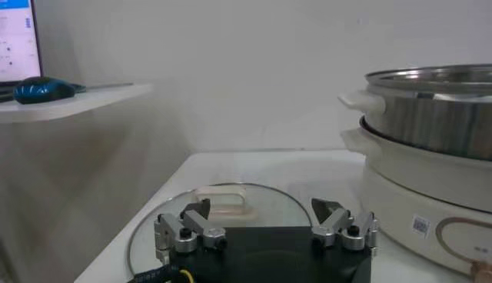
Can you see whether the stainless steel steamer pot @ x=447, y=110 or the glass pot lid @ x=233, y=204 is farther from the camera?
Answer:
the glass pot lid
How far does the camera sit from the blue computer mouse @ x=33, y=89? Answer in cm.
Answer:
roughly 38.4 centimetres
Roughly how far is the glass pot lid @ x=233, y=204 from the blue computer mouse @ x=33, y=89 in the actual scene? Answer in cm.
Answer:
roughly 35.5 centimetres
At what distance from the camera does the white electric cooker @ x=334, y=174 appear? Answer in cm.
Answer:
roughly 55.6 centimetres
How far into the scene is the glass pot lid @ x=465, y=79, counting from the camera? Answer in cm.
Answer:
roughly 42.8 centimetres
